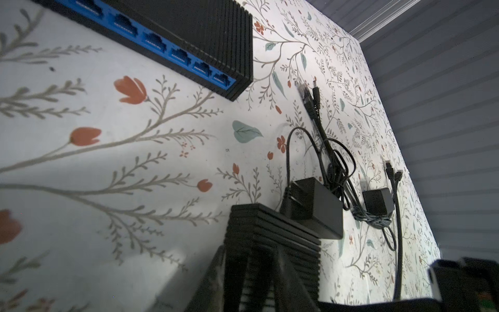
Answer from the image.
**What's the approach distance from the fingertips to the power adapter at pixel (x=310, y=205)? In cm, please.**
Approximately 4.5 centimetres.

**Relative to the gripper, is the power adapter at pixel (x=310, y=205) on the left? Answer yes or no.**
No.

